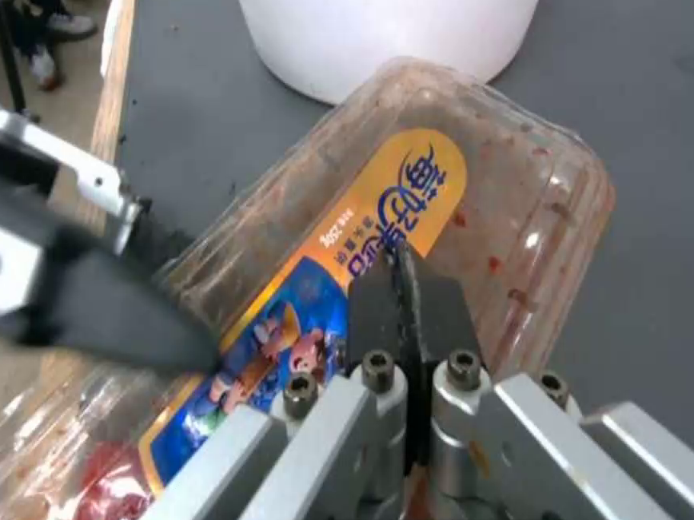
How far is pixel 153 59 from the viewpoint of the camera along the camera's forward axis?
27.5cm

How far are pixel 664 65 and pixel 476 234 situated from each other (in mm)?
150

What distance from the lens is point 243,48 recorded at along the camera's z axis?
268 millimetres

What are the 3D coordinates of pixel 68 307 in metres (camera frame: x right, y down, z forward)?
(-0.069, 0.009, 0.098)

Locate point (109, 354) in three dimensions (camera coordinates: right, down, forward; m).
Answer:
(-0.060, 0.018, 0.100)

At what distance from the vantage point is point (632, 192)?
0.171m

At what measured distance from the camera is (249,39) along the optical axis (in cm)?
27.3

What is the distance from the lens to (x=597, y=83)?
0.210m

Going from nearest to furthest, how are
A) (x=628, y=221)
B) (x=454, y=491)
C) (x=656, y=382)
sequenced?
(x=454, y=491), (x=656, y=382), (x=628, y=221)

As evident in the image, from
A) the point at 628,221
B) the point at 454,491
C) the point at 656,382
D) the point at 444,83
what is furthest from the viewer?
the point at 444,83

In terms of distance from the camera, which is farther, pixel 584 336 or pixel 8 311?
pixel 584 336

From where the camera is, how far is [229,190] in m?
0.200

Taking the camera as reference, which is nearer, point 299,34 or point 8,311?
point 8,311

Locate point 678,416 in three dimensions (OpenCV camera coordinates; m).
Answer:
(0.109, 0.039, 0.123)

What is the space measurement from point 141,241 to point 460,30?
0.179 metres

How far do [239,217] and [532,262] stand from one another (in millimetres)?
132

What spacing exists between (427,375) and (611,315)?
93 mm

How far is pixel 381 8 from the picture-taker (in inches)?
7.56

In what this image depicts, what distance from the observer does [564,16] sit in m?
0.247

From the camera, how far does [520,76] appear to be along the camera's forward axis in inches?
8.68

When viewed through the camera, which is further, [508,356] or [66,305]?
[508,356]

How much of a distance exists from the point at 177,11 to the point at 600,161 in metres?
0.301

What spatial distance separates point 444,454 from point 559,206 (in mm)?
118
